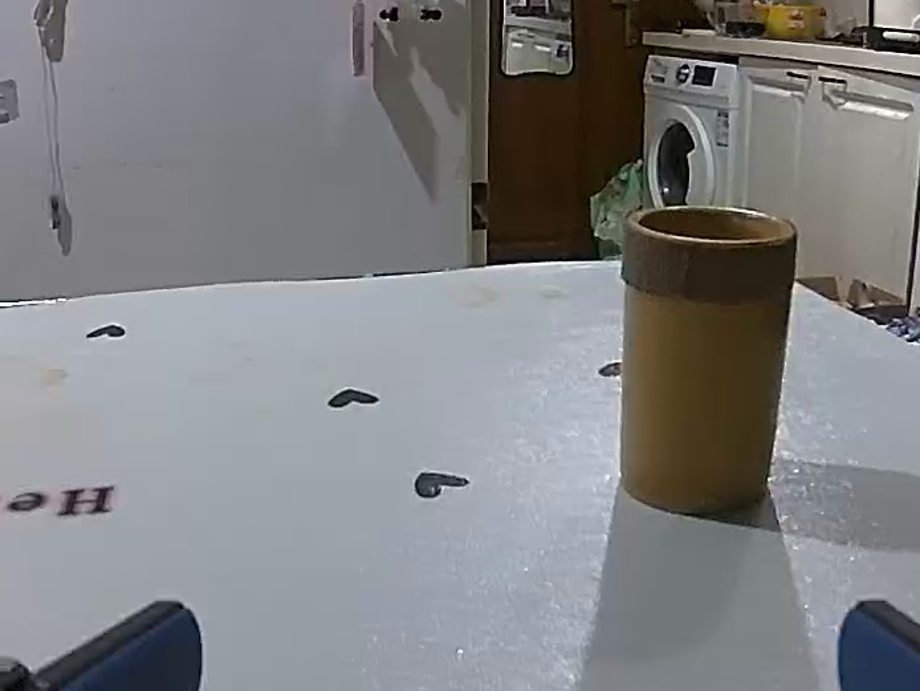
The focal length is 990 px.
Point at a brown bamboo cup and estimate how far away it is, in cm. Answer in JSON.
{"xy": [708, 279], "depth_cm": 37.7}
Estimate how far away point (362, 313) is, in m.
0.679
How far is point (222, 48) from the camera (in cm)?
123.3
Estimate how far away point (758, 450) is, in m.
0.414
